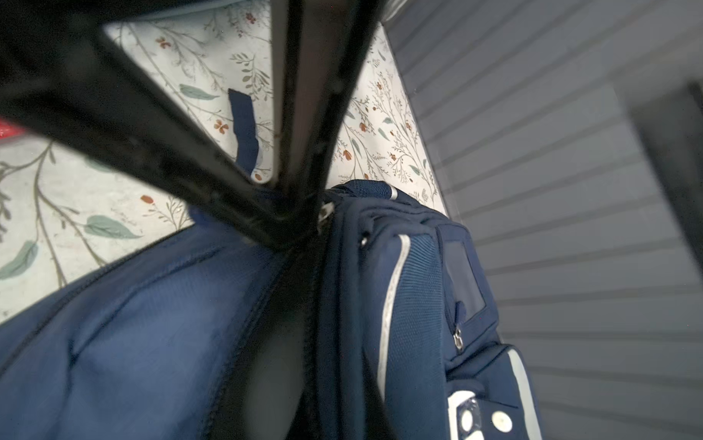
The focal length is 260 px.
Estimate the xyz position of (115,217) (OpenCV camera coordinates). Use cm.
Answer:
(-17.0, -0.2, 18.0)

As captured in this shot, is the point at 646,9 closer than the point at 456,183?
Yes

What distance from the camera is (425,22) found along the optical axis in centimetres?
56.1

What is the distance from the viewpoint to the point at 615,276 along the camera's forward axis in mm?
396

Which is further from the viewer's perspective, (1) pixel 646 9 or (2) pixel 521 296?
(2) pixel 521 296

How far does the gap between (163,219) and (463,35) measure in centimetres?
58.9

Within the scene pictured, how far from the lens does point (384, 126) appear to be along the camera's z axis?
45.9 cm

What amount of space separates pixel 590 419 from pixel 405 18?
2.624 feet

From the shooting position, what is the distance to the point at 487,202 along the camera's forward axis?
1.678 ft

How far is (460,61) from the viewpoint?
1.701 feet

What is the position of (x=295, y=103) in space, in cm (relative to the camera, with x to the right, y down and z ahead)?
(-1.4, -2.7, 6.2)

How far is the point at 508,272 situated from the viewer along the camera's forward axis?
49.7cm

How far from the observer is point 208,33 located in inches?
10.81

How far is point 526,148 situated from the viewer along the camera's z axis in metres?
0.456

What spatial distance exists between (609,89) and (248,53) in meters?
0.501

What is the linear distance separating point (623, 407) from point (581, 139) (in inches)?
15.04

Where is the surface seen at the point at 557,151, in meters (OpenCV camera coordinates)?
(0.334, -0.105, 0.427)

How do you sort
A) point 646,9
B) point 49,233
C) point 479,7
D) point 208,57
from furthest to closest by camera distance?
point 479,7, point 646,9, point 208,57, point 49,233

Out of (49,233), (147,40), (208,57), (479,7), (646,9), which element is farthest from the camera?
(479,7)

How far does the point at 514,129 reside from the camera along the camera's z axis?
18.35 inches

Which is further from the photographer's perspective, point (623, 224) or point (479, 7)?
point (479, 7)

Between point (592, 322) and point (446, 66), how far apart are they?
1.641 ft

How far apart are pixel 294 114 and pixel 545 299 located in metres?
0.552
